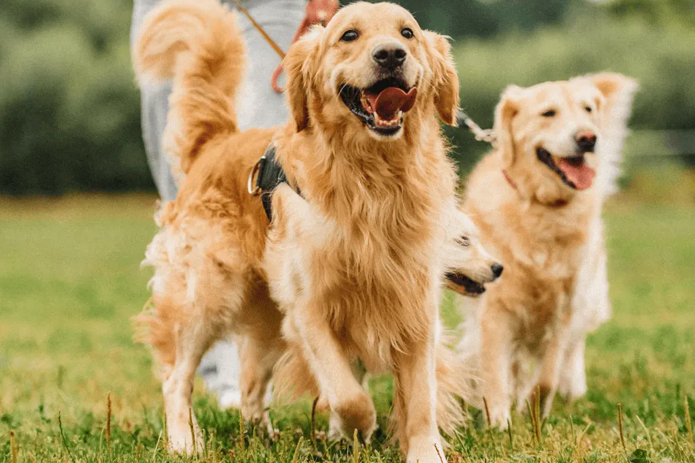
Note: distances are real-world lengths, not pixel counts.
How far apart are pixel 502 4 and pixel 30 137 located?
1218 centimetres

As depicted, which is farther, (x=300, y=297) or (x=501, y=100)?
(x=501, y=100)

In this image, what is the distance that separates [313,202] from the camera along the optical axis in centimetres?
281

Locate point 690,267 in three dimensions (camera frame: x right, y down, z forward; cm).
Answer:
(397, 42, 940)

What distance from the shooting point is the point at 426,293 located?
2.92m

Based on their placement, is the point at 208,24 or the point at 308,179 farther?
the point at 208,24

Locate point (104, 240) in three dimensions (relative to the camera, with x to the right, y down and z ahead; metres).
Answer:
(-4.38, 0.17, 14.49)

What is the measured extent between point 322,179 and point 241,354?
117cm

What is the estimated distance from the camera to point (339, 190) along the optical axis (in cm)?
278

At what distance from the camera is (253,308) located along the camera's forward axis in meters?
3.42

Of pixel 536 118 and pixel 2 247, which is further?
pixel 2 247

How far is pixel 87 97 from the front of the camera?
20952mm

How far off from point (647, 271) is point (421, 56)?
295 inches

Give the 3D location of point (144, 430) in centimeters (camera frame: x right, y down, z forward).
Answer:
(-84, 83, 335)

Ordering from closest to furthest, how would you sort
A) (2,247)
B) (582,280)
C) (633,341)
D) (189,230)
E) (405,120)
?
1. (405,120)
2. (189,230)
3. (582,280)
4. (633,341)
5. (2,247)

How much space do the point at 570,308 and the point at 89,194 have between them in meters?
19.1

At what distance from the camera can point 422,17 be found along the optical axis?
10.5 ft

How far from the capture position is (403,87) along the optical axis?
104 inches

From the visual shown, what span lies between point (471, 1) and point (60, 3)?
39.4 ft

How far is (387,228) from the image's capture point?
2826mm

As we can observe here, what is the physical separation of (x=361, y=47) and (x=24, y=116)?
2004cm

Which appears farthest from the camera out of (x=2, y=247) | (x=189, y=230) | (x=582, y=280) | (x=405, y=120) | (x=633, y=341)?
(x=2, y=247)

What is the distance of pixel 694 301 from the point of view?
702 centimetres
